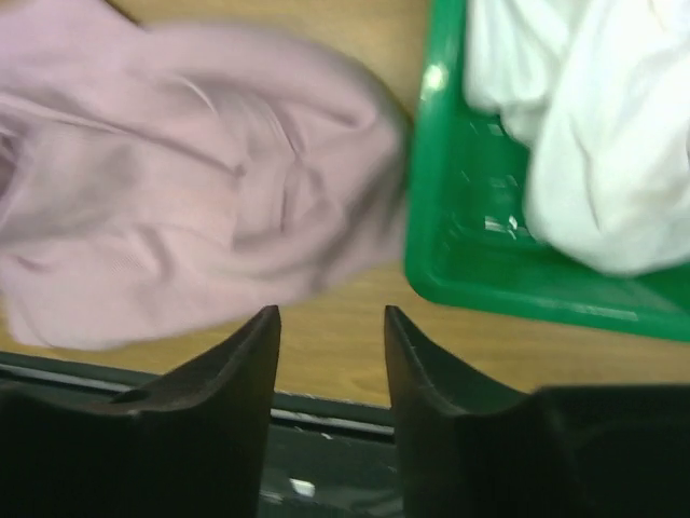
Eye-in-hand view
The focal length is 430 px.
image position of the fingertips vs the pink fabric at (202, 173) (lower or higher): lower
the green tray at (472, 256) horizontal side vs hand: right
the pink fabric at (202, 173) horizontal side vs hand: left
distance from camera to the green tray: 0.201 m
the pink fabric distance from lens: 0.225 m
